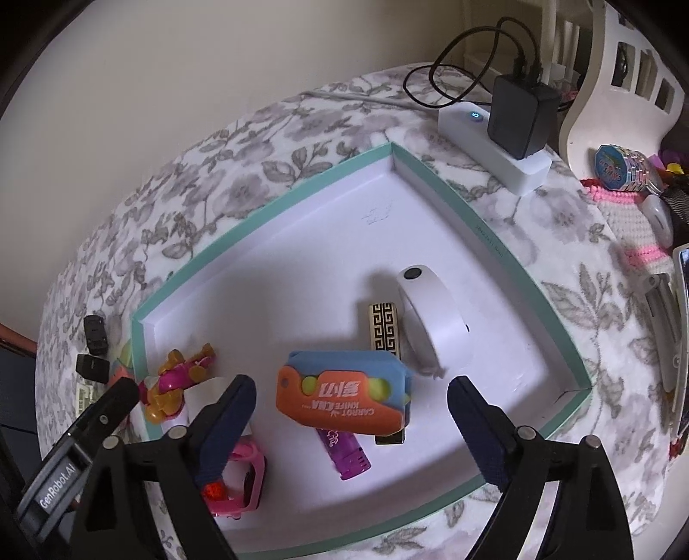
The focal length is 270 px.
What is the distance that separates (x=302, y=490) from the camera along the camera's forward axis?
0.462ft

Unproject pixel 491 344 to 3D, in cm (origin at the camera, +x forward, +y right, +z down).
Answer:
(14.7, 8.8, 2.5)

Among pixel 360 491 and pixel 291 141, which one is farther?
pixel 291 141

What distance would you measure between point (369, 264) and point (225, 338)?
0.12m

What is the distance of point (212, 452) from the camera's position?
0.215 ft

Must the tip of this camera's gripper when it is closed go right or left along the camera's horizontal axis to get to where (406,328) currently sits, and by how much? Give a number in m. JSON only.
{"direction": "right", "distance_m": 0.032}

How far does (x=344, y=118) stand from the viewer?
256 mm

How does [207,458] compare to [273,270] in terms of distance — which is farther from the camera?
[273,270]

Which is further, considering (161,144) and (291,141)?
(161,144)

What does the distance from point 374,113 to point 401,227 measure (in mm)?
175

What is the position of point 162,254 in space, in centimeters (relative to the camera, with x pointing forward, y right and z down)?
(24.9, -21.7, -5.7)

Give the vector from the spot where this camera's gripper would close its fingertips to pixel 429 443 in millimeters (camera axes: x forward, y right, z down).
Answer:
(7, 46, 46)

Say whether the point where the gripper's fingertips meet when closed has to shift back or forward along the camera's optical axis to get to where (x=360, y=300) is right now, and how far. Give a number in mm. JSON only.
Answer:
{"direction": "forward", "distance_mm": 47}

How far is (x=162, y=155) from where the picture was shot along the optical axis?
1.092 feet

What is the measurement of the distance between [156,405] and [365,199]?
9.05 inches

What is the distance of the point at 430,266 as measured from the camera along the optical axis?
0.567ft

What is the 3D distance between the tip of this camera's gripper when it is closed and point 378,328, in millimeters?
32

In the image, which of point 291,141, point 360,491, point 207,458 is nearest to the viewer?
point 207,458

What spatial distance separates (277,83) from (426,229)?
1.212 feet

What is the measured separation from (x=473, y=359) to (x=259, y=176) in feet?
0.86

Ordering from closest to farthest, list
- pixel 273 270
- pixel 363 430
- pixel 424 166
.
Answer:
1. pixel 363 430
2. pixel 424 166
3. pixel 273 270

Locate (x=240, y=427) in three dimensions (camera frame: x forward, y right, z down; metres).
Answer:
(0.087, -0.041, 0.047)

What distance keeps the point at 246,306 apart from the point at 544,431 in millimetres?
218

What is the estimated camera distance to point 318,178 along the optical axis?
18.8cm

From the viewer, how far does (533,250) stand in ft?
0.53

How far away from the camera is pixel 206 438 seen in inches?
2.51

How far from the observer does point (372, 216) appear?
0.645ft
